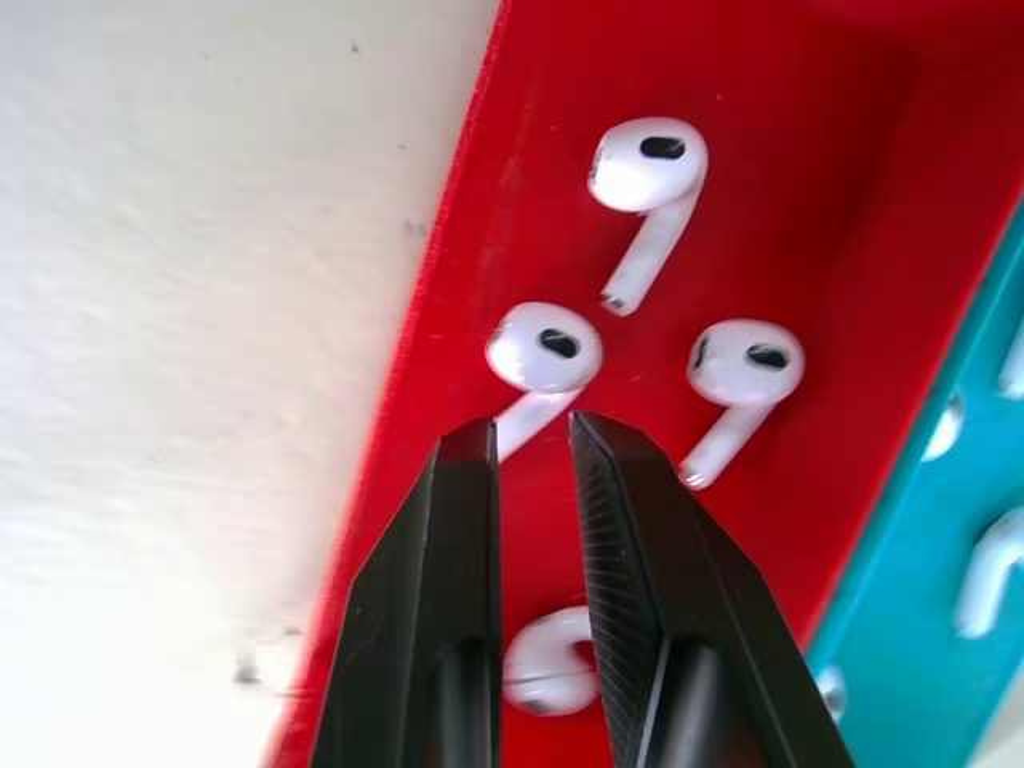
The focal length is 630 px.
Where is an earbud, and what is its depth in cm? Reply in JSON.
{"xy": [748, 360], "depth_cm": 12.6}
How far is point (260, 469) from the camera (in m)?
0.136
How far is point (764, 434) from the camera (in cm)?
14.2
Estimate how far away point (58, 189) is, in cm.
12.1
